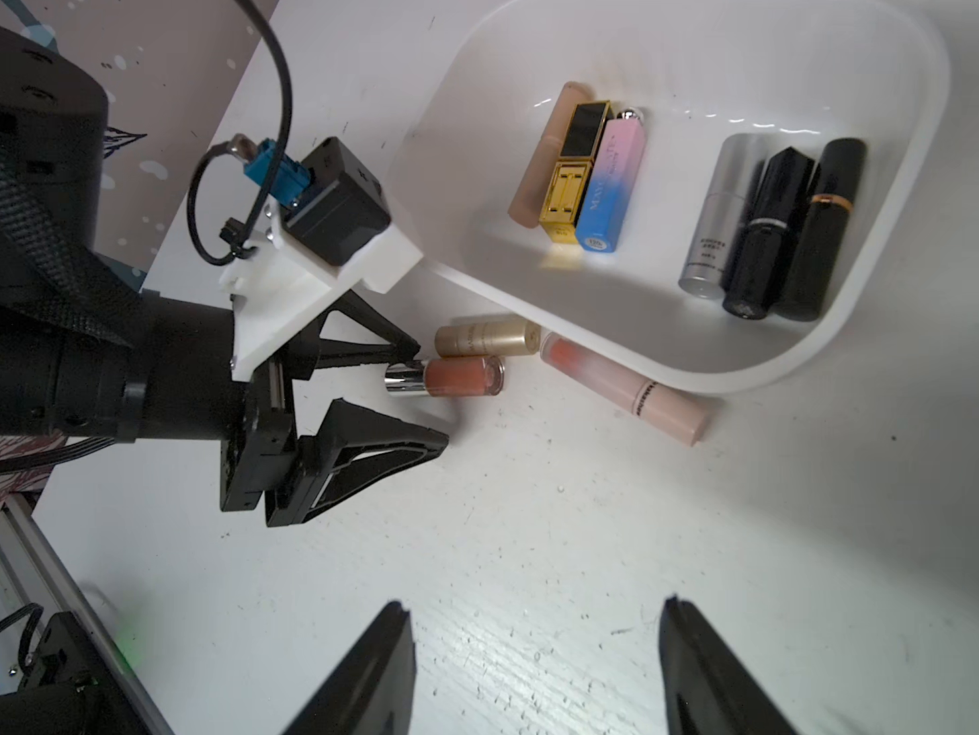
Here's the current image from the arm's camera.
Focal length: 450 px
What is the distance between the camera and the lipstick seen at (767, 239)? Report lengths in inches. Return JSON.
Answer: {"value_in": 8.3}
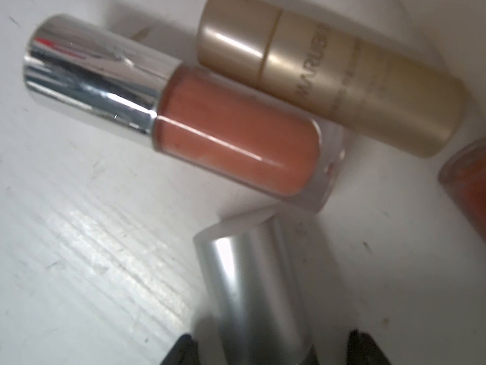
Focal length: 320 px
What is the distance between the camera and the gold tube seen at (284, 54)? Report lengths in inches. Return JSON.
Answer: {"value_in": 3.0}
